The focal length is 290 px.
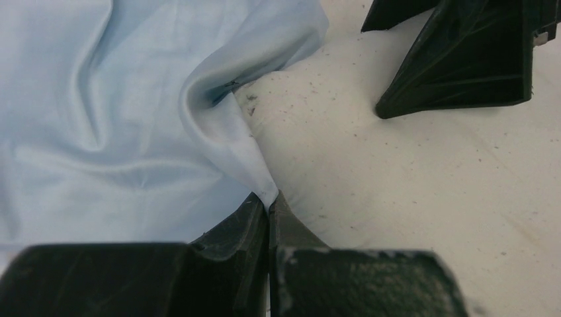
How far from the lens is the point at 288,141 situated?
0.200 m

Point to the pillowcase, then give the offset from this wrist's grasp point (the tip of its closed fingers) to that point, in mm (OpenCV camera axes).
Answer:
(99, 119), offset (-171, -59, 130)

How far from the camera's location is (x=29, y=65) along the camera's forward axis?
0.276 m

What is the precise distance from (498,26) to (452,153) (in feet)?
0.345

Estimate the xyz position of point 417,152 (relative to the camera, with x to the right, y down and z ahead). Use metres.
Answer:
(0.104, -0.007, 0.214)

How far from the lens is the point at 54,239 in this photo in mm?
251

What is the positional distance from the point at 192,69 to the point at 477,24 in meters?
0.266

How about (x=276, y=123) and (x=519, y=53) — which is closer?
(x=519, y=53)

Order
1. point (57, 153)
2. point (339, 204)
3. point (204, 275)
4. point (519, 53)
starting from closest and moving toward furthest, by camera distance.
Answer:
point (204, 275) < point (519, 53) < point (339, 204) < point (57, 153)

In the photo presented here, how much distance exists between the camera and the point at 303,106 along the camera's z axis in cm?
21.1

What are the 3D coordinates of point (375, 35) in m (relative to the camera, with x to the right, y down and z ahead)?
(0.077, -0.101, 0.227)

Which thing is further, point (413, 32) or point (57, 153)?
point (57, 153)

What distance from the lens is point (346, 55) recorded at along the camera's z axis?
0.748 feet

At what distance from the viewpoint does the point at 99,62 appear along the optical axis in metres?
0.296

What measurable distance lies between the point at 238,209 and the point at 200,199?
17.4 cm

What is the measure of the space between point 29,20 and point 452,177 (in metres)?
0.422

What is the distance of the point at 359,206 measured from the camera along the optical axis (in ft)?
0.656

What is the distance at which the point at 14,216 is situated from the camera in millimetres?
251
